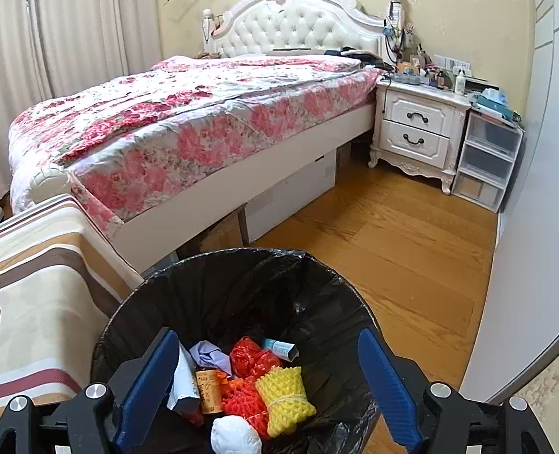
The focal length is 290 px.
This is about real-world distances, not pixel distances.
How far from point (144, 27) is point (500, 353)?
360.8cm

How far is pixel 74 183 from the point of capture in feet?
1.638

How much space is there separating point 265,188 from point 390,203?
716mm

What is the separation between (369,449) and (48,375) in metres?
0.741

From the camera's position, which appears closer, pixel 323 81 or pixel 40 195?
pixel 40 195

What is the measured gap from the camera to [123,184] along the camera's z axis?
623 millimetres

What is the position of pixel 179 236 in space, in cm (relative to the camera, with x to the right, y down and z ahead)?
(-29.7, 2.6, 84.0)

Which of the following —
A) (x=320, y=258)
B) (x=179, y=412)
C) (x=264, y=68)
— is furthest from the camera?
(x=264, y=68)

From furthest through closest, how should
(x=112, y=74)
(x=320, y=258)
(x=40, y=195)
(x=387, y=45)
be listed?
1. (x=112, y=74)
2. (x=387, y=45)
3. (x=320, y=258)
4. (x=40, y=195)

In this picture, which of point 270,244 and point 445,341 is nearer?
point 445,341

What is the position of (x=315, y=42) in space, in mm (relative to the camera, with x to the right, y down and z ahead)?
(274, -1379, 1866)

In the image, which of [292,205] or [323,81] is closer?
[323,81]

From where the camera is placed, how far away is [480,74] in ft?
4.458

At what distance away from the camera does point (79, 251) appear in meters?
0.269

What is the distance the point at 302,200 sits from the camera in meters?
1.382

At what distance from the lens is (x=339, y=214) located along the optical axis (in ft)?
4.504

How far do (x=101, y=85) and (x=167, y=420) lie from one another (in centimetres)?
228.4

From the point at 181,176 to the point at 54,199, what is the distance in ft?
1.396

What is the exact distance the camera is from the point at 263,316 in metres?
0.356

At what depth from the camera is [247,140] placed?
913 mm

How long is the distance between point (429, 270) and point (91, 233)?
44.36 inches

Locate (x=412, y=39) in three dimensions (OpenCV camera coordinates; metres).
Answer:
(0.867, -1.250, 1.498)

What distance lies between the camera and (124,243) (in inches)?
26.93
